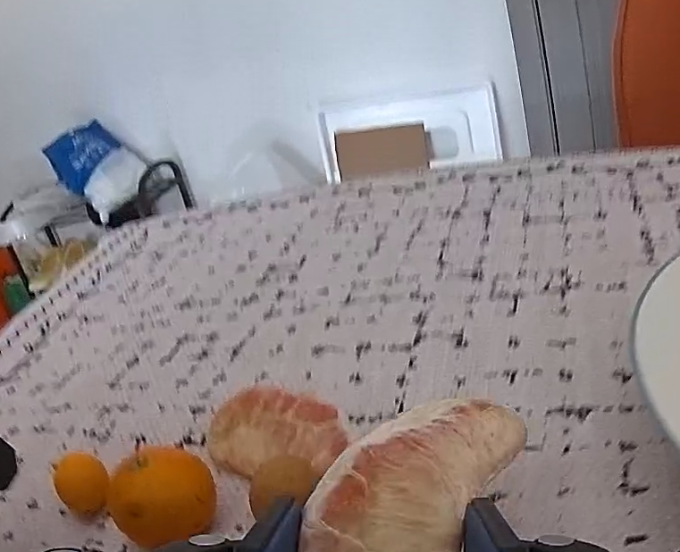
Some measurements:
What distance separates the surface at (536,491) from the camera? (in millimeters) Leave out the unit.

198

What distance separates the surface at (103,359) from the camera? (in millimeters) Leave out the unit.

356

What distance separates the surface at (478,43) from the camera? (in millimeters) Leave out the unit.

1534

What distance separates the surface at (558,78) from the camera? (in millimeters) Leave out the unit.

1505

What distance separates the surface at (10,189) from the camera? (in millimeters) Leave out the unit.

2138

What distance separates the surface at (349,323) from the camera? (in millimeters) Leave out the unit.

318

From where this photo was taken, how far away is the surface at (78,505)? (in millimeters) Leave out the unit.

235

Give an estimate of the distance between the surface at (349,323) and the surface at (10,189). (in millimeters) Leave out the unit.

2189

